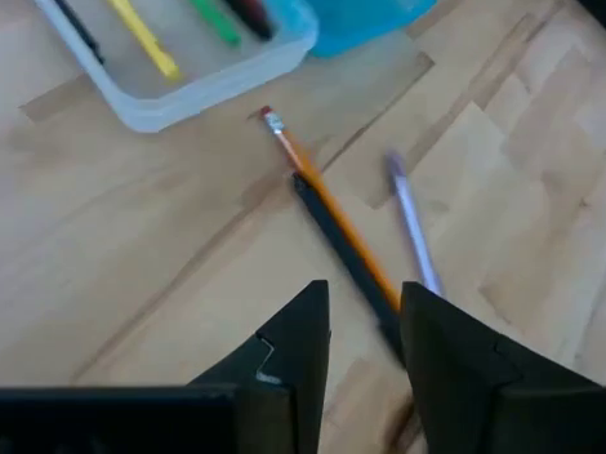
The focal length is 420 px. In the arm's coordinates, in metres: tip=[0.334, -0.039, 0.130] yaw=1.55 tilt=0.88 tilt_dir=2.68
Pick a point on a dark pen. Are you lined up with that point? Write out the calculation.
Dark pen: at (74, 16)
Spot straight below the gripper: (233, 355)
Gap right in the image: about -0.113 m
Gap up in the image: about 0.185 m
Image right, in the arm's axes = (cos(yaw), sin(yaw)) = (cos(1.55), sin(1.55)) = (0.021, 1.000)
Image up, in the arm's axes = (-sin(yaw), cos(yaw)) = (-1.000, 0.021)
Move = gap right * image right + gap up * image up = -0.113 * (0.021, 1.000) + 0.185 * (-1.000, 0.021) = (-0.187, -0.109) m
Target = tip + move = (0.334, -0.039) + (-0.187, -0.109) = (0.147, -0.148) m
Length of the move = sqrt((-0.187)^2 + (-0.109)^2) = 0.216 m
Lined up (within 0.02 m)? 0.216 >= 0.02, so no
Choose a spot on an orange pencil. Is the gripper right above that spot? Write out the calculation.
Orange pencil: at (342, 221)
Spot straight below the gripper: (233, 355)
Gap right in the image: about 0.059 m
Gap up in the image: about 0.083 m
Image right, in the arm's axes = (cos(yaw), sin(yaw)) = (cos(1.55), sin(1.55)) = (0.021, 1.000)
Image up, in the arm's axes = (-sin(yaw), cos(yaw)) = (-1.000, 0.021)
Move = gap right * image right + gap up * image up = 0.059 * (0.021, 1.000) + 0.083 * (-1.000, 0.021) = (-0.082, 0.061) m
Target = tip + move = (0.334, -0.039) + (-0.082, 0.061) = (0.252, 0.022) m
Length of the move = sqrt((-0.082)^2 + 0.061^2) = 0.102 m
Lined up (within 0.02 m)? 0.102 >= 0.02, so no
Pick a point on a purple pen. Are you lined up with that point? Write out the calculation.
Purple pen: at (411, 235)
Spot straight below the gripper: (233, 355)
Gap right in the image: about 0.114 m
Gap up in the image: about 0.084 m
Image right, in the arm's axes = (cos(yaw), sin(yaw)) = (cos(1.55), sin(1.55)) = (0.021, 1.000)
Image up, in the arm's axes = (-sin(yaw), cos(yaw)) = (-1.000, 0.021)
Move = gap right * image right + gap up * image up = 0.114 * (0.021, 1.000) + 0.084 * (-1.000, 0.021) = (-0.082, 0.116) m
Target = tip + move = (0.334, -0.039) + (-0.082, 0.116) = (0.252, 0.077) m
Length of the move = sqrt((-0.082)^2 + 0.116^2) = 0.142 m
Lined up (within 0.02 m)? 0.142 >= 0.02, so no
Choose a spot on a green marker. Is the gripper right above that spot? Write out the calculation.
Green marker: at (210, 13)
Spot straight below the gripper: (233, 355)
Gap right in the image: about -0.039 m
Gap up in the image: about 0.214 m
Image right, in the arm's axes = (cos(yaw), sin(yaw)) = (cos(1.55), sin(1.55)) = (0.021, 1.000)
Image up, in the arm's axes = (-sin(yaw), cos(yaw)) = (-1.000, 0.021)
Move = gap right * image right + gap up * image up = -0.039 * (0.021, 1.000) + 0.214 * (-1.000, 0.021) = (-0.215, -0.035) m
Target = tip + move = (0.334, -0.039) + (-0.215, -0.035) = (0.119, -0.074) m
Length of the move = sqrt((-0.215)^2 + (-0.035)^2) = 0.218 m
Lined up (within 0.02 m)? 0.218 >= 0.02, so no
